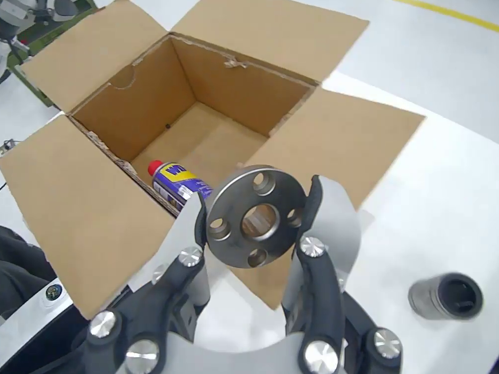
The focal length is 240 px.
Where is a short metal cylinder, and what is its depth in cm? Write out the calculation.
Position in the image: (447, 296)
Opposite edges: (408, 296), (482, 296)
Apparent size = 482 - 408 = 74 px
Actual size ≈ 7.7 cm
Depth = focal length × actual size / apparent size = 240 × 7.7 / 74 = 25.0 cm
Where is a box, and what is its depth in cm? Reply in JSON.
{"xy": [216, 95], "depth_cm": 46.6}
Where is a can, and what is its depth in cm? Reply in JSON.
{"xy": [172, 180], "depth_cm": 37.7}
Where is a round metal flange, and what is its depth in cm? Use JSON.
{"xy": [260, 227], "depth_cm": 12.7}
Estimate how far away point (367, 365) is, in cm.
6.4
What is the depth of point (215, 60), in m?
0.383
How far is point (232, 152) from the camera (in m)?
0.463
